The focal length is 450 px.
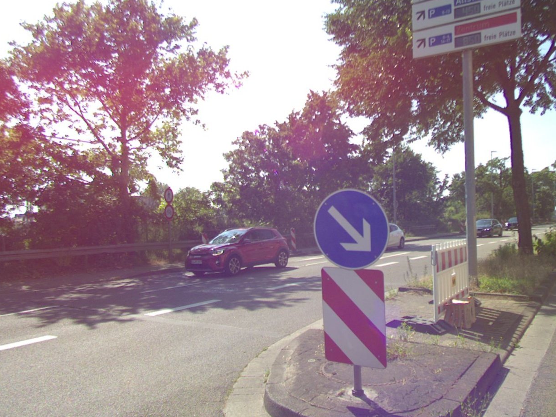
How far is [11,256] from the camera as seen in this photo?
1487cm

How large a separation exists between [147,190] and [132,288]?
13.0 meters

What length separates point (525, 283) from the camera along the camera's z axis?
8.95m

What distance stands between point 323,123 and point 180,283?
66.6ft

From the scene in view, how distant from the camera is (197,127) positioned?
20.9m

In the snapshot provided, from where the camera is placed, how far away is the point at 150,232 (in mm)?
21346

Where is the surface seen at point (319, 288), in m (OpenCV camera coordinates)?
(1.03, 1.90, 11.04)

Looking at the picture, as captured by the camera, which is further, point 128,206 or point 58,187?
point 128,206

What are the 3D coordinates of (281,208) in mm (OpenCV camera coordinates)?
(233, 5, 27892)

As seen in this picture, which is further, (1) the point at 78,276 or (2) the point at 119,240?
(2) the point at 119,240

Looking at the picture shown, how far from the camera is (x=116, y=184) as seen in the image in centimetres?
1979

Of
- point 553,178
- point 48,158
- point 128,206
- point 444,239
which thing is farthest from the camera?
point 553,178

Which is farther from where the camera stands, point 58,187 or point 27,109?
point 58,187

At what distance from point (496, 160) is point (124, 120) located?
2497 inches

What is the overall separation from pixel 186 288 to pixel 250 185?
19778mm

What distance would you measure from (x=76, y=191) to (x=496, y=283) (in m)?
14.5

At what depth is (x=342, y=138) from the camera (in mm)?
30352

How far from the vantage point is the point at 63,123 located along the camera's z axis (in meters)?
21.6

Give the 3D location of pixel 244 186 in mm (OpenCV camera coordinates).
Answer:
(-2198, -1394, 29824)

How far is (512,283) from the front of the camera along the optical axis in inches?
340

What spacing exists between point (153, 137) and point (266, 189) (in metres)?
9.84

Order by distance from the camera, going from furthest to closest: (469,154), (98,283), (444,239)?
(444,239), (98,283), (469,154)

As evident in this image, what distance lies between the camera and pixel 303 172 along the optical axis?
28711mm
